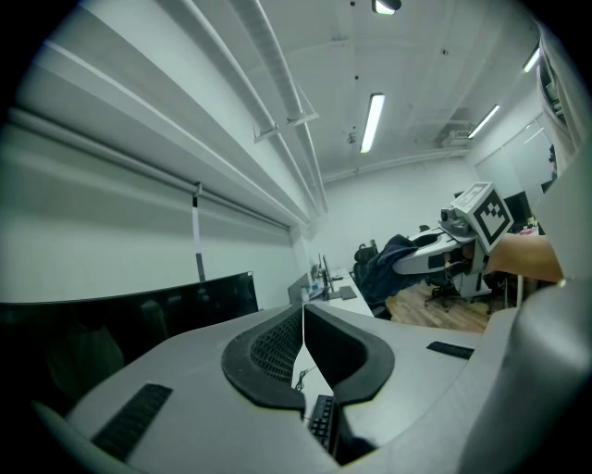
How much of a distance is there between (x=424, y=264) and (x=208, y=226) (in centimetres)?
103.0

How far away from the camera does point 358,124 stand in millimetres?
2170

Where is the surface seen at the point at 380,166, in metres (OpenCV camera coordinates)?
(1.939, -1.707, 2.913)

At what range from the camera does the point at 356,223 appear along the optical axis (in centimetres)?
312.4

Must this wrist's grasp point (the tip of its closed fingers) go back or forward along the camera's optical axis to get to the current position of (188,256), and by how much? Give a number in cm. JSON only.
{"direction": "forward", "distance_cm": 52.0}

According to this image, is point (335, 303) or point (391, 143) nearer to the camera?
point (335, 303)

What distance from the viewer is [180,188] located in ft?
2.125

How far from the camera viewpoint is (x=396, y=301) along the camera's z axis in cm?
220.6

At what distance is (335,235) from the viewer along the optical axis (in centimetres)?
321.1

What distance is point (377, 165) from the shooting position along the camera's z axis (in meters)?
2.901

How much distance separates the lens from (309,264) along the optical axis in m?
2.477

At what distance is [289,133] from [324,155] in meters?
1.082

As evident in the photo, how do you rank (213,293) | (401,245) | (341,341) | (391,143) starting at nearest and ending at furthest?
(341,341) < (401,245) < (213,293) < (391,143)

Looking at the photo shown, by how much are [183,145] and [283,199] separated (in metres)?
1.409

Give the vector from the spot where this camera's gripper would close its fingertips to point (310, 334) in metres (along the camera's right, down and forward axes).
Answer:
(0.000, 0.023, -0.015)

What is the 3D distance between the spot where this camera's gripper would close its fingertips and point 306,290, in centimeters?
123.8

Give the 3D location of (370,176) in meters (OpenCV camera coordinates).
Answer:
(1.756, -1.515, 3.148)

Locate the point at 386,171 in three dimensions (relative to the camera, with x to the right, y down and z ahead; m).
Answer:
(2.187, -1.659, 3.066)

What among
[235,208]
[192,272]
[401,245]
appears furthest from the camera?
[235,208]

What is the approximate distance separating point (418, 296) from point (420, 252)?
2.959 meters

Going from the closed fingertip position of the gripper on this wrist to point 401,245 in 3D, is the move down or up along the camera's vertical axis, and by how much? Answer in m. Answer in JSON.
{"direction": "up", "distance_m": 0.039}

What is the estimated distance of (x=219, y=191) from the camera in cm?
91.3

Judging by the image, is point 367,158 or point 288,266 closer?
point 288,266

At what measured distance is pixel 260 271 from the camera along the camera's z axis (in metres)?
1.297

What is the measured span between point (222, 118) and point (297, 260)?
2.140 meters

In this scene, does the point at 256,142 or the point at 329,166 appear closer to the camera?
the point at 256,142

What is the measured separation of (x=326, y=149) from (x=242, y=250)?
279.3 cm
